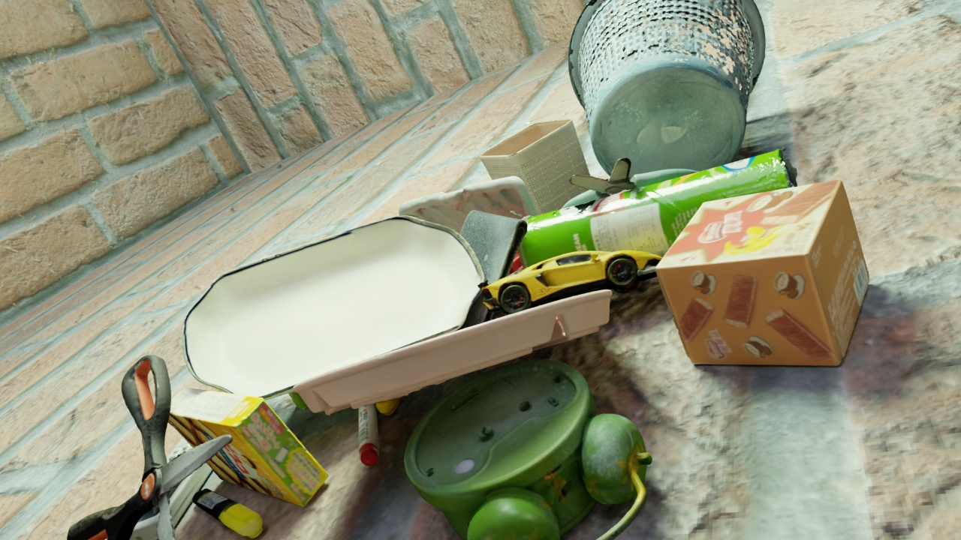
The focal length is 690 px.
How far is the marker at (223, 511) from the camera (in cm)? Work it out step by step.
Opposite edges: (194, 494), (262, 531)
Real size across the view ≈ 6.1 cm
Size in pixels = √((262 - 194)² + (531 - 494)²) = 77 px
Depth = focal length · real size / size in pixels = 690 · 6.1 / 77 = 54.7 cm
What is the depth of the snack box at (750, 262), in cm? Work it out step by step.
Opposite edges: (657, 273), (869, 273)
Real size across the view ≈ 13.6 cm
Size in pixels = 869 - 657 = 212 px
Depth = focal length · real size / size in pixels = 690 · 13.6 / 212 = 44.3 cm
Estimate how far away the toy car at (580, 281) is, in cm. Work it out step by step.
Opposite edges: (482, 295), (660, 259)
Real size across the view ≈ 15.0 cm
Size in pixels = √((660 - 482)² + (295 - 259)²) = 182 px
Depth = focal length · real size / size in pixels = 690 · 15.0 / 182 = 56.9 cm
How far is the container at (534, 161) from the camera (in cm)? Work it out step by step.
Opposite edges: (490, 177), (575, 128)
Real size across the view ≈ 11.2 cm
Size in pixels = √((575 - 490)² + (177 - 128)²) = 98 px
Depth = focal length · real size / size in pixels = 690 · 11.2 / 98 = 78.9 cm
